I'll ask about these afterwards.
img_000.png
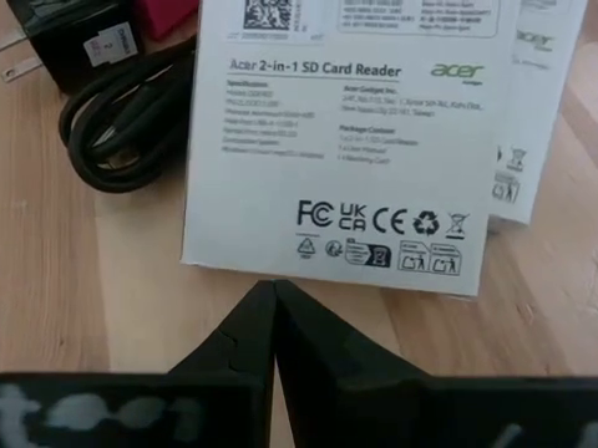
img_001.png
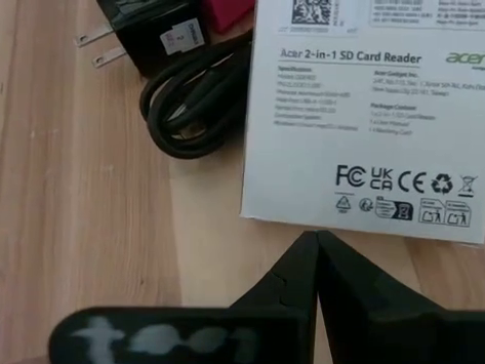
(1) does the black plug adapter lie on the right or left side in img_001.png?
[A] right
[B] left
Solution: [B] left
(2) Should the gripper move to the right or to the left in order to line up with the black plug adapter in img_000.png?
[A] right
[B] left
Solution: [B] left
